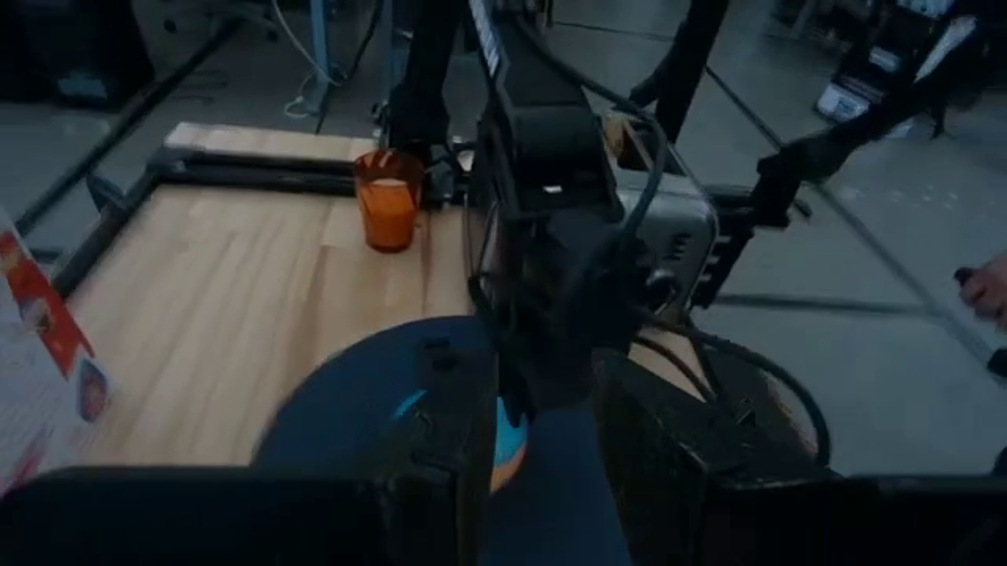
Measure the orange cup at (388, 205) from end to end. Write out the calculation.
True size ≈ 13.5 cm
Edge pixels: (388, 150), (388, 252)
Size in pixels = 252 - 150 = 102 px
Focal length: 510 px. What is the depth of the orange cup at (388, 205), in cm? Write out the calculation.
Depth = focal length · true size / size in pixels = 510 · 13.5 / 102 = 67.5 cm
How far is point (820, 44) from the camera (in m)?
4.89
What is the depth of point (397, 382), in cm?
54.1
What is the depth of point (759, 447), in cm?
6.5
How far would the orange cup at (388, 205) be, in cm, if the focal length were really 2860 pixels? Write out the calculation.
Depth = focal length · true size / size in pixels = 2860 · 13.5 / 102 = 378.5 cm
